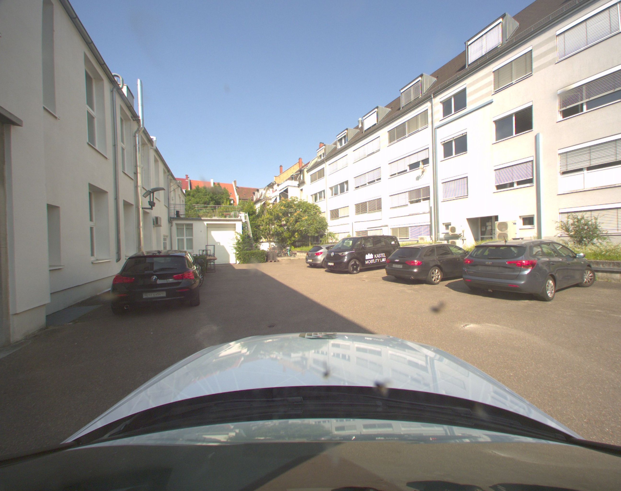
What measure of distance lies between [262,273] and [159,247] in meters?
8.75

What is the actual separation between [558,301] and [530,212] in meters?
10.6

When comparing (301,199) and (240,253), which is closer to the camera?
(240,253)

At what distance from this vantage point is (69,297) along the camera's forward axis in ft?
19.6

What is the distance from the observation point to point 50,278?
173 inches

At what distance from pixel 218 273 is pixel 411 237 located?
1581cm

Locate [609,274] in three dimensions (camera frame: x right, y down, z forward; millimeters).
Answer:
(9408, 964, 7430)

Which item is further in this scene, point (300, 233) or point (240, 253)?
point (300, 233)

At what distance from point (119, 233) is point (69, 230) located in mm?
3030

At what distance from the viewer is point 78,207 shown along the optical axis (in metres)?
6.46

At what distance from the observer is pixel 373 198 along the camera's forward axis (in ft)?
78.8

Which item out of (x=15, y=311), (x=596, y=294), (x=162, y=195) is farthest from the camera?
(x=162, y=195)

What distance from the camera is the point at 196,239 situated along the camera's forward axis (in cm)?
1973

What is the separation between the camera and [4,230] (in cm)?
359

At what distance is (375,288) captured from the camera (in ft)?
25.4

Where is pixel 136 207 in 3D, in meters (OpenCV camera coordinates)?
(-8.62, -1.75, 11.22)

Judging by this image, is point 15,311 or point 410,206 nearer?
point 15,311

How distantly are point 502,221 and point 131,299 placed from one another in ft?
58.4

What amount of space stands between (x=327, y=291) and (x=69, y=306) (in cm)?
689

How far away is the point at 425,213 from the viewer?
1896cm

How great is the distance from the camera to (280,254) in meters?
25.1

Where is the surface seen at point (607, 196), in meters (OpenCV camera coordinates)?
(13.64, -2.20, 10.84)

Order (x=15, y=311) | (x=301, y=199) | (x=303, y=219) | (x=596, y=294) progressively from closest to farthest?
1. (x=15, y=311)
2. (x=596, y=294)
3. (x=303, y=219)
4. (x=301, y=199)
